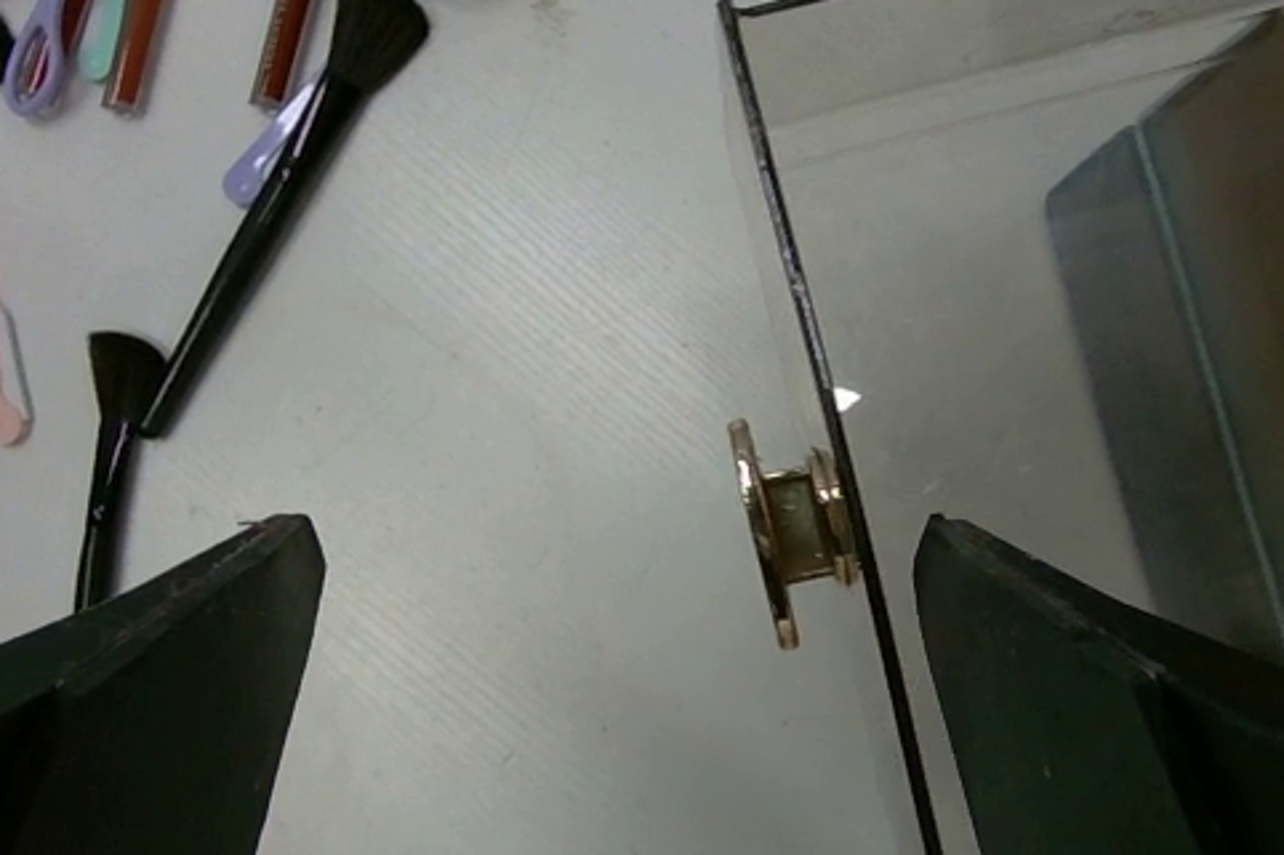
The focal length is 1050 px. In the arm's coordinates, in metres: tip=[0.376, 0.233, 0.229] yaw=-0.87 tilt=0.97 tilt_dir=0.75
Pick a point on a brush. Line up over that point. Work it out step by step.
Brush: at (382, 33)
Where the gripper would land: (665, 516)
Error right in the picture: about -0.101 m
Error up in the picture: about 0.176 m
Picture right, in the arm's axes = (cos(yaw), sin(yaw)) = (cos(-0.87), sin(-0.87)) = (0.645, -0.764)
Picture up, in the arm's axes = (-sin(yaw), cos(yaw)) = (0.764, 0.645)
Move = error right * picture right + error up * picture up = -0.101 * (0.645, -0.764) + 0.176 * (0.764, 0.645) = (0.069, 0.191) m
Goal = tip + move = (0.376, 0.233) + (0.069, 0.191) = (0.445, 0.424) m
Distance to move = sqrt(0.069^2 + 0.191^2) = 0.203 m
Lined up to begin with (within 0.02 m)? 0.203 >= 0.02, so no
